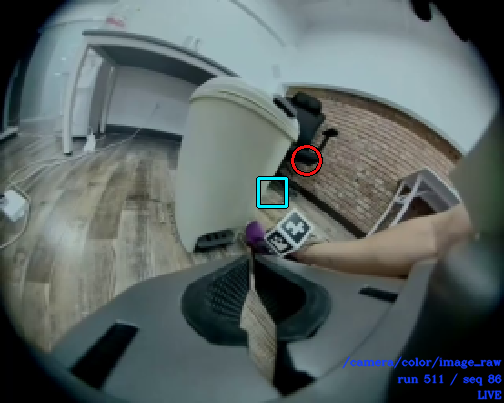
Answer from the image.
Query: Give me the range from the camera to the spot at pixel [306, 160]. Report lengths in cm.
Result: about 87.1 cm
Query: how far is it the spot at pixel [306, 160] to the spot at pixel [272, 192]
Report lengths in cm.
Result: about 38.6 cm
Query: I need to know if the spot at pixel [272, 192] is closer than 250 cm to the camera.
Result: yes
